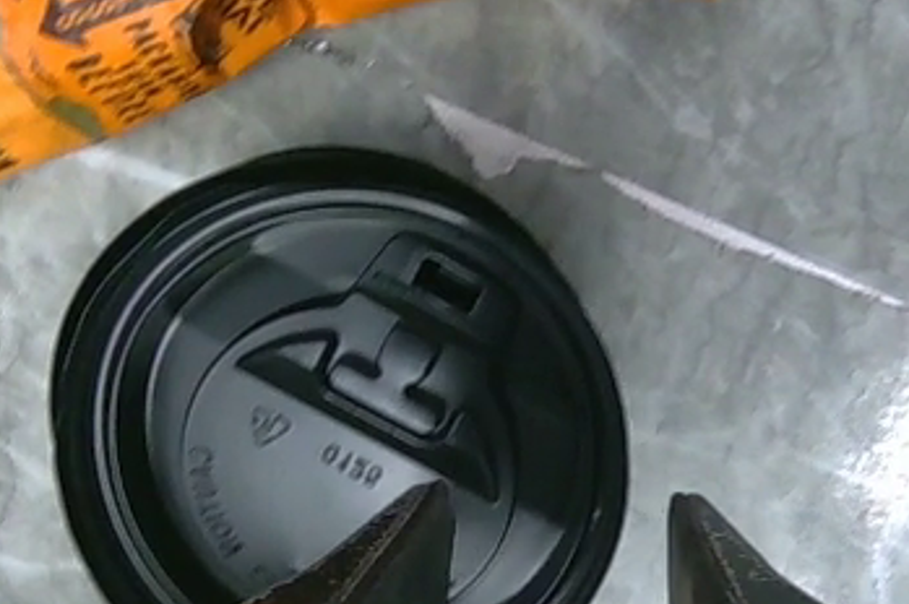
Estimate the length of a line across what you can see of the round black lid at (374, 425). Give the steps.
Actual size ≈ 9.6 cm
Opposite edges: (58, 345), (623, 489)
Size in the image = sqrt((623 - 58)^2 + (489 - 345)^2) = 583 px
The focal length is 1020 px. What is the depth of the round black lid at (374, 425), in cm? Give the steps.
Distance = focal length * actual size / size in the image = 1020 * 9.6 / 583 = 16.8 cm
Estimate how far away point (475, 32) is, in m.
0.192
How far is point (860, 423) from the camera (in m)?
0.208
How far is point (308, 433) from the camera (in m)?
0.178
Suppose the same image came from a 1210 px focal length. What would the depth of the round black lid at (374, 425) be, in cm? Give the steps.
Distance = focal length * actual size / size in the image = 1210 * 9.6 / 583 = 19.9 cm
